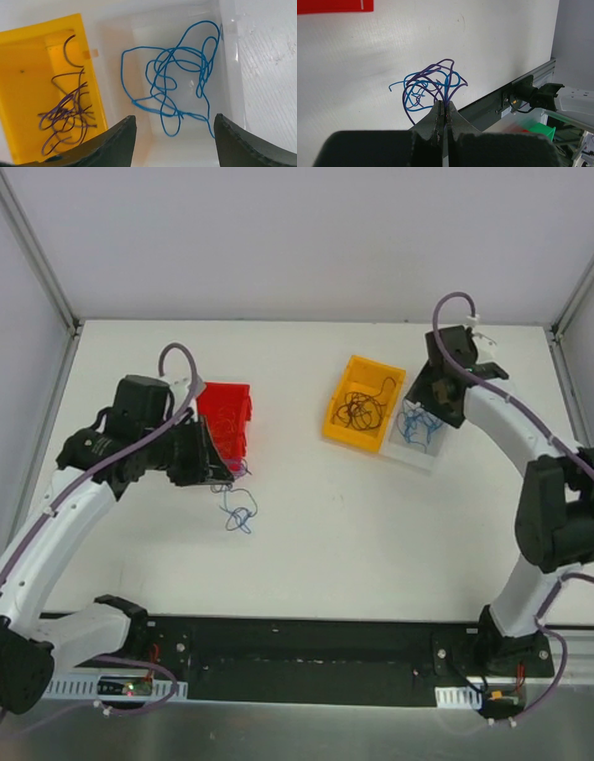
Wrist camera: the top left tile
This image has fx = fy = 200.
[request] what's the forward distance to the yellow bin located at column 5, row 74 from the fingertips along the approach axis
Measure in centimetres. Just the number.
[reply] 6.5
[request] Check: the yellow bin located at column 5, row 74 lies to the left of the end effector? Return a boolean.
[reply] true
